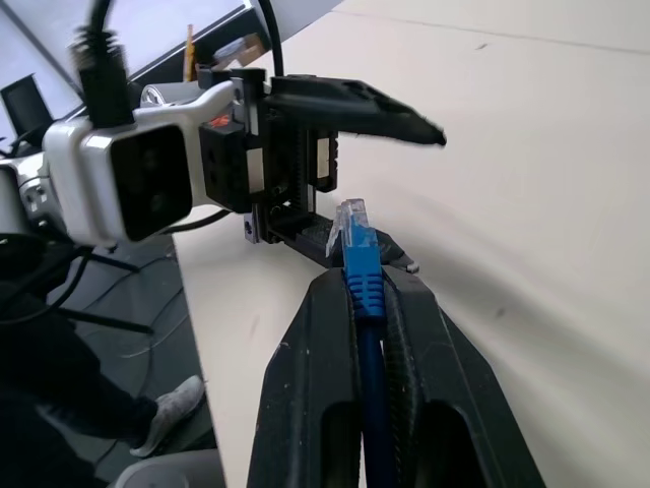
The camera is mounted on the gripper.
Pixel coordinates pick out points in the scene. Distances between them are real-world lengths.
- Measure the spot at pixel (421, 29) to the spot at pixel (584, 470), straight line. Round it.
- about 45 centimeters
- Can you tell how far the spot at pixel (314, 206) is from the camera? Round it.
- about 20 centimeters
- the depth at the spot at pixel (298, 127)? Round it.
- about 17 centimeters
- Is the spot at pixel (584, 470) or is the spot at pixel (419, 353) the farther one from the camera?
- the spot at pixel (584, 470)
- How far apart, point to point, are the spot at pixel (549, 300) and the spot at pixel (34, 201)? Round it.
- about 27 centimeters
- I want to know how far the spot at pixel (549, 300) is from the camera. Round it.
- about 19 centimeters
